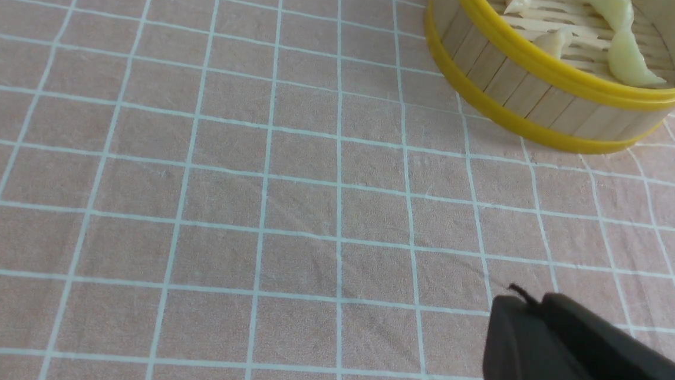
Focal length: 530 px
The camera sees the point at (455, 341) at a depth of 321 mm.
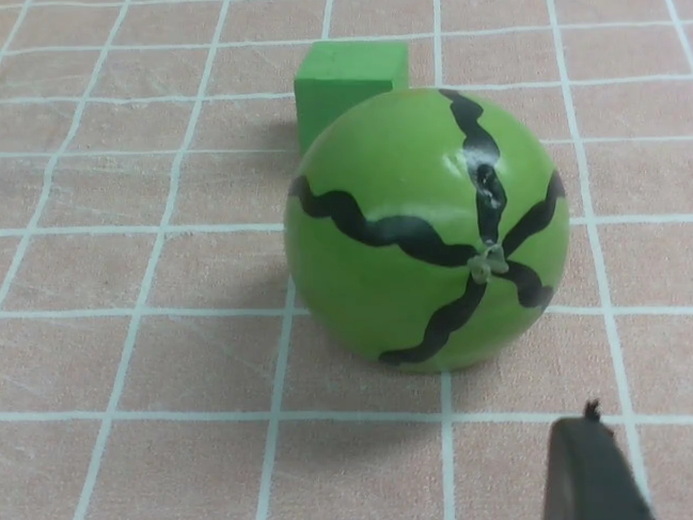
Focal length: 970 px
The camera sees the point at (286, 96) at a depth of 392 mm.
